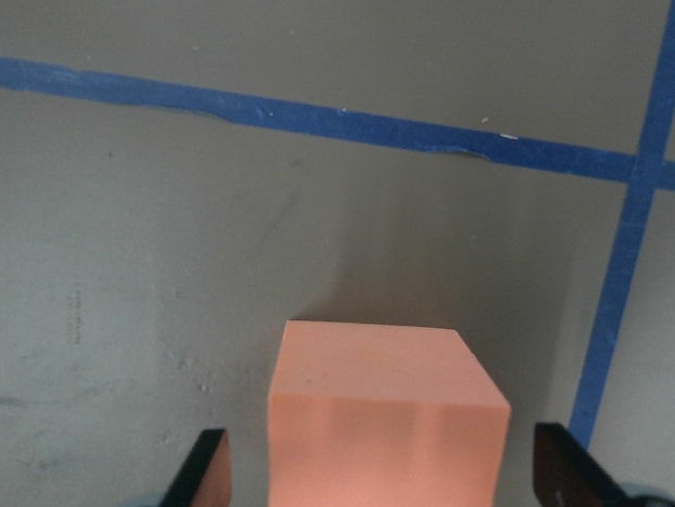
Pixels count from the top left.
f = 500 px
measured depth of the point at (115, 374) (cm) = 18.8
measured depth of the point at (223, 118) (cm) = 17.1
measured depth of the point at (237, 110) (cm) = 17.0
measured depth of the point at (553, 302) (cm) = 18.3
measured depth of the point at (353, 229) (cm) = 17.8
measured depth of the point at (583, 456) (cm) = 12.1
lens-to-point at (619, 37) distance (cm) = 16.6
